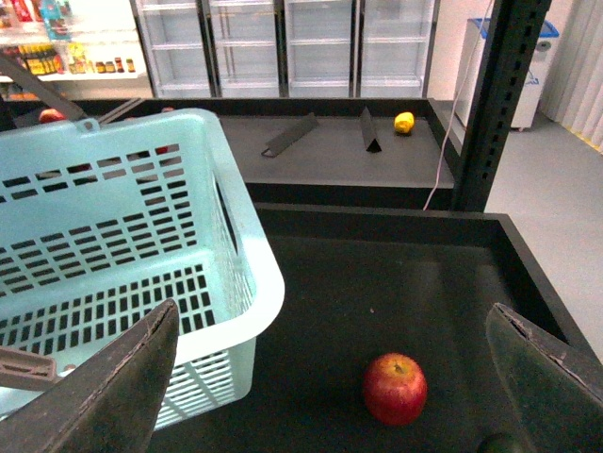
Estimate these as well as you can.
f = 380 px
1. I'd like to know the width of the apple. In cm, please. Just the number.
8.0
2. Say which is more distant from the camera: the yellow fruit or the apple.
yellow fruit
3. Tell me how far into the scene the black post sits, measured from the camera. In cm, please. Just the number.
66.6
